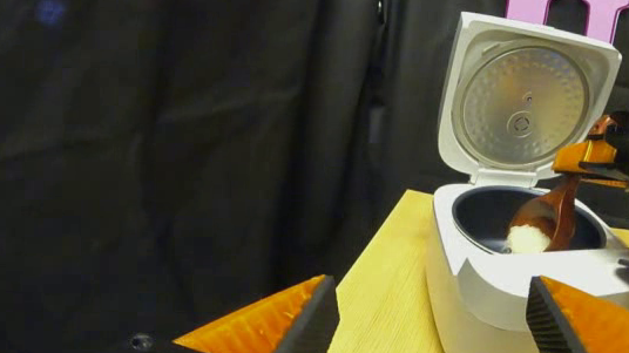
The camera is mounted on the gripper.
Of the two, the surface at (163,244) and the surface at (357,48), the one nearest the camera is the surface at (163,244).
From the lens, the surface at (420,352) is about 38.0cm away.
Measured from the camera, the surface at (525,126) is 44.1cm away.
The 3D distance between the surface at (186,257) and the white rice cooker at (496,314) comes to 41.9cm.
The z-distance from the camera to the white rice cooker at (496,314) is 26.2cm.
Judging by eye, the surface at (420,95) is 80.7cm from the camera.
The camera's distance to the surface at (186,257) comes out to 51.9cm.
